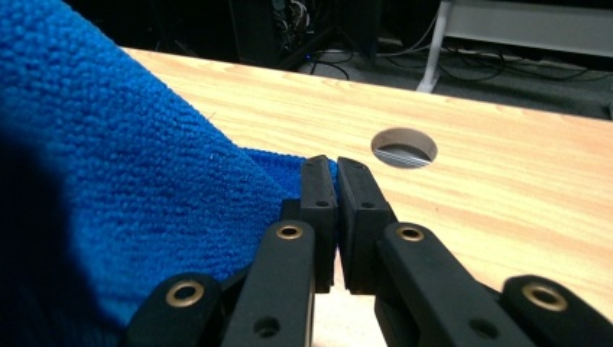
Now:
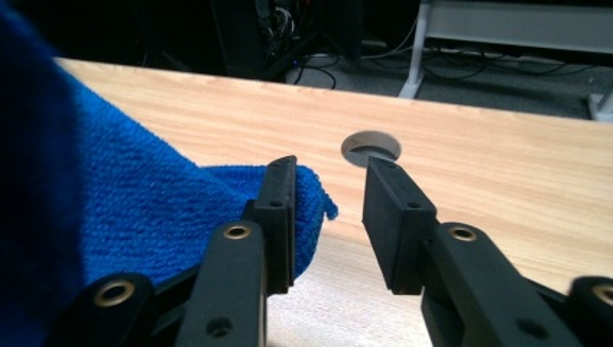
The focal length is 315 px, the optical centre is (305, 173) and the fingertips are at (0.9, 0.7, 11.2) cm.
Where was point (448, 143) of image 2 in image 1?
[489, 145]
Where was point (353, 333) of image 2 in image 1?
out of view
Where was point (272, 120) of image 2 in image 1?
[295, 112]
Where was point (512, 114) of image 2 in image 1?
[558, 116]
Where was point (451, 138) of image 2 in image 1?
[492, 139]
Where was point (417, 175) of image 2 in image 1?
[455, 178]
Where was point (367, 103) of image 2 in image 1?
[398, 98]
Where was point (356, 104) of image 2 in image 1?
[386, 99]
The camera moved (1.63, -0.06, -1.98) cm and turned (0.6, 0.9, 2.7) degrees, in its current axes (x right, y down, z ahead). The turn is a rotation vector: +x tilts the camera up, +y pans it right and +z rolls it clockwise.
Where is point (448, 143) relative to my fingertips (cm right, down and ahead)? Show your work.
Match in image 1: (489, 145)
Lens distortion: small
With the camera's turn undone = (489, 145) rotated by (-0.6, -0.9, -2.7) degrees = (481, 140)
Parallax in x = 481 − 448 = 33 px
Pixels from centre = 481 − 305 = 176 px
Depth = (focal length × move right − pixels from centre × move ahead) ÷ parallax = (315 × 1.63 − 176 × (-1.98)) ÷ 33 = (513.45 − (-348.48)) ÷ 33 = 861.93 ÷ 33 = 26.1 cm
Right of the camera = (x − centre x) × depth ÷ focal length = (448 − 305) × 26.1 ÷ 315 = 11.8 cm
Down from the camera = (y − centre y) × depth ÷ focal length = (143 − 173) × 26.1 ÷ 315 = -2.5 cm
From the fingertips = (right, down, depth) − fingertips = (11.8, -2.5, 26.1) − (0.9, 0.7, 11.2) = (10.9, -3.2, 14.9) cm
Between the fingers? no
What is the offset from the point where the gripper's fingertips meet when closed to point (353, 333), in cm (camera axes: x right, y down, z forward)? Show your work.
Match in image 1: out of view, so can't triangulate
Estimated depth ≈ 16.3 cm
Right of the camera = (x − centre x) × depth ÷ focal length = (353 − 305) × 16.3 ÷ 315 = 2.5 cm
Down from the camera = (y − centre y) × depth ÷ focal length = (333 − 173) × 16.3 ÷ 315 = 8.3 cm
From the fingertips = (right, down, depth) − fingertips = (2.5, 8.3, 16.3) − (0.9, 0.7, 11.2) = (1.6, 7.6, 5.1) cm
Between the fingers? no
